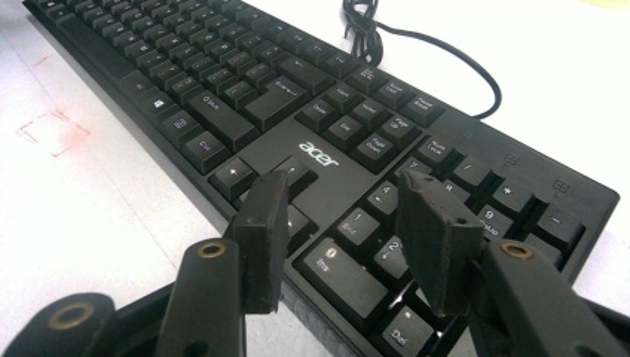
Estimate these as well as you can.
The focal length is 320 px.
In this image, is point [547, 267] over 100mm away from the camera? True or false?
False
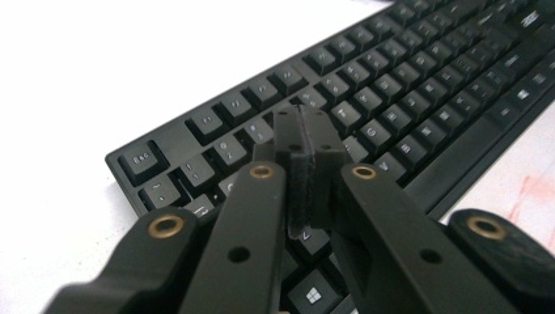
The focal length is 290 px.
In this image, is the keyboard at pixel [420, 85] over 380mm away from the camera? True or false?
False
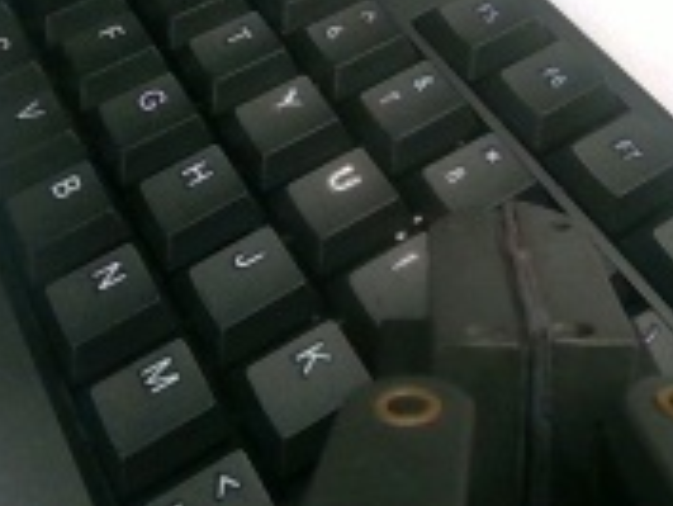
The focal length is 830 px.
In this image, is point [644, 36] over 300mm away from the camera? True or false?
False
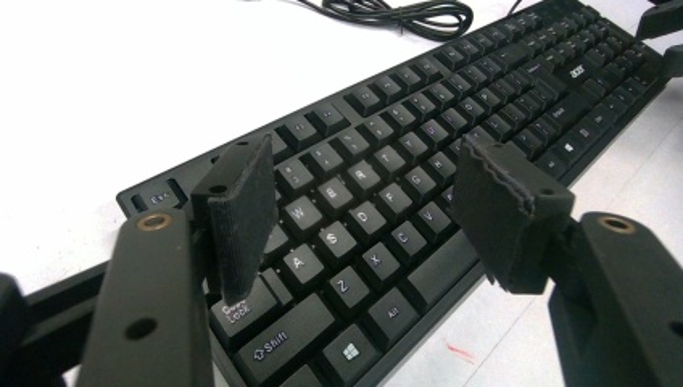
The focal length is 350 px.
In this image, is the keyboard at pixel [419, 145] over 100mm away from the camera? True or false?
True
